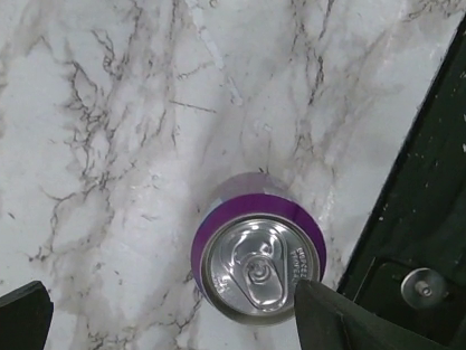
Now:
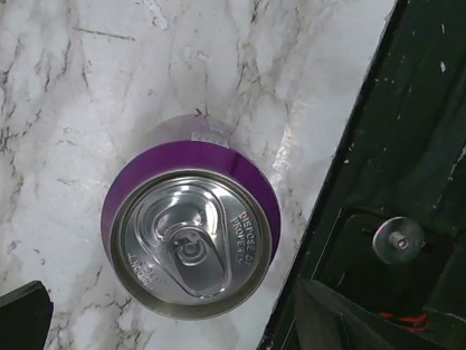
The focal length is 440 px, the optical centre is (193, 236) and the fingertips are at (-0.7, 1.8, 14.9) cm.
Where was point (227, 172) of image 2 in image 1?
[290, 218]
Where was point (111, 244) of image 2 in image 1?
[202, 264]
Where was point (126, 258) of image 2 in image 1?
[210, 276]
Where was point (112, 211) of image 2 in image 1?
[204, 240]
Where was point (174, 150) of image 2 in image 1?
[252, 199]
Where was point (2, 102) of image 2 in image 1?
[107, 152]
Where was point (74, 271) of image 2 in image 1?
[145, 292]
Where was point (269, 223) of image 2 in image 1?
[319, 259]
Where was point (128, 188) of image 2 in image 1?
[217, 224]
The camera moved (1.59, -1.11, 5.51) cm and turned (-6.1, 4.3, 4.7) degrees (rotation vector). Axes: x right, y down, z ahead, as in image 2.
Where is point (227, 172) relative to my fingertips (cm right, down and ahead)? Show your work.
Same point in image 1: (290, 218)
Lens distortion: small
With the camera's turn undone = (290, 218) rotated by (6.1, -4.3, -4.7) degrees = (253, 165)
Shift in x = 253 - 227 = 26 px
Pixels from centre = 253 - 193 = 60 px
Depth = (focal length · move right - pixels from centre · move ahead) / shift = (440 · 1.59 - 60 · 5.51) / 26 = (699.6 - 330.6) / 26 = 369 / 26 = 14.2 cm
Right of the camera = (x - centre x) · depth / focal length = (227 - 193) · 14.2 / 440 = 1.1 cm
Down from the camera = (y - centre y) · depth / focal length = (172 - 236) · 14.2 / 440 = -2.1 cm
Offset = (right, down, depth) - fingertips = (1.1, -2.1, 14.2) - (-0.7, 1.8, 14.9) = (1.8, -3.9, -0.7) cm
If I closed now, would that point be between the fingertips? no
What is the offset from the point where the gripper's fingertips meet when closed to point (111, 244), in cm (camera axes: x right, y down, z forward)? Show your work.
Same point in image 1: (202, 264)
Lens distortion: small
With the camera's turn undone = (202, 264) rotated by (6.1, -4.3, -4.7) degrees = (169, 218)
Shift in x = 169 - 111 = 58 px
Pixels from centre = 169 - 193 = -24 px
Depth = (focal length · move right - pixels from centre · move ahead) / shift = (440 · 1.59 - (-24) · 5.51) / 58 = (699.6 - (-132.24)) / 58 = 831.84 / 58 = 14.3 cm
Right of the camera = (x - centre x) · depth / focal length = (111 - 193) · 14.3 / 440 = -2.7 cm
Down from the camera = (y - centre y) · depth / focal length = (244 - 236) · 14.3 / 440 = 0.3 cm
Offset = (right, down, depth) - fingertips = (-2.7, 0.3, 14.3) - (-0.7, 1.8, 14.9) = (-2.0, -1.5, -0.6) cm
If I closed now, would that point be between the fingertips? maybe
